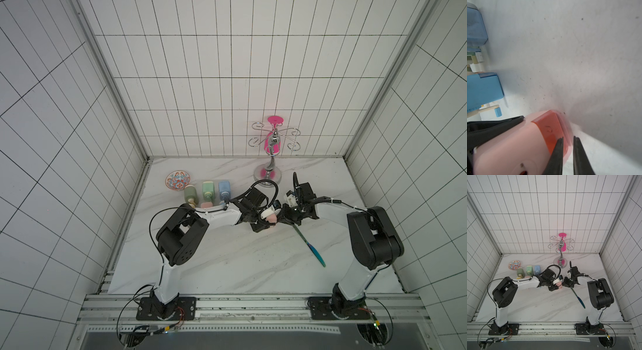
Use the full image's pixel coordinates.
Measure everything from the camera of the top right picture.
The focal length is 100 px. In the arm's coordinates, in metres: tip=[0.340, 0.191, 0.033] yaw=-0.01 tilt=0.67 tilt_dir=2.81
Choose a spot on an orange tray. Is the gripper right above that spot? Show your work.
Orange tray: at (552, 128)
Spot straight below the gripper: (579, 131)
Offset right in the image ≈ -0.023 m
Offset up in the image ≈ 0.005 m
Image right, in the arm's axes = (cos(yaw), sin(yaw)) = (cos(-0.01), sin(-0.01)) = (1.000, -0.010)
Image up, in the arm's axes = (-sin(yaw), cos(yaw)) = (0.010, 1.000)
Move = offset right * image right + offset up * image up = -0.023 * (1.000, -0.010) + 0.005 * (0.010, 1.000) = (-0.023, 0.005) m
Target = tip + move = (0.340, 0.191) + (-0.023, 0.005) = (0.317, 0.196) m
Distance to move = sqrt((-0.023)^2 + 0.005^2) = 0.024 m
Lined up (within 0.02 m)? 0.024 >= 0.02, so no
